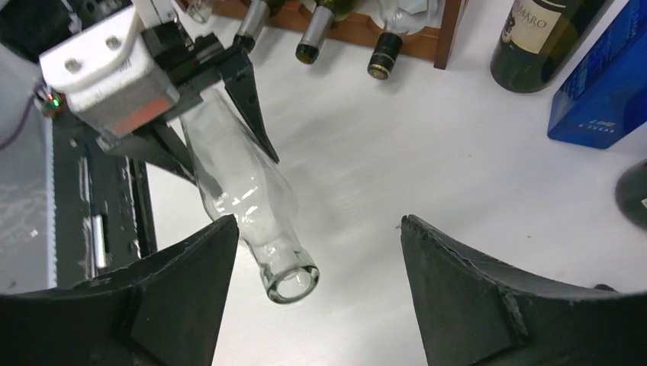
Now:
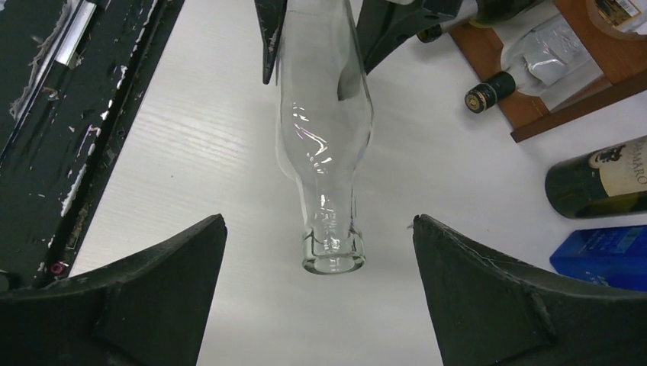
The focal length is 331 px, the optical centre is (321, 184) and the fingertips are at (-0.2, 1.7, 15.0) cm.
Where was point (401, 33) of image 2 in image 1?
[248, 97]
